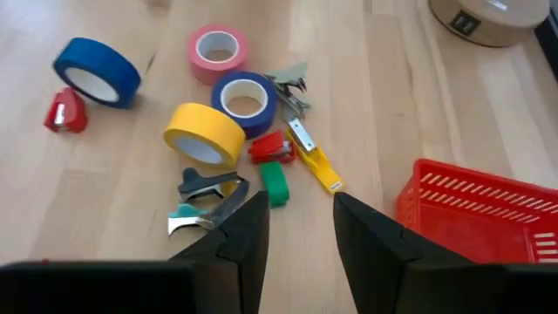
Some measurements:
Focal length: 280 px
From the camera's viewpoint, is the yellow stapler at (314,163) closer in than the spot at (421,167)? (yes/no)

no

distance from camera to the red basket at (475,214) (millimeters)?

258 millimeters

Compare the spot at (255,237) with the spot at (432,194): which one is closer to the camera?

the spot at (255,237)

Hey, which is nearer the camera, the spot at (457,204) or the spot at (432,106)?

the spot at (457,204)

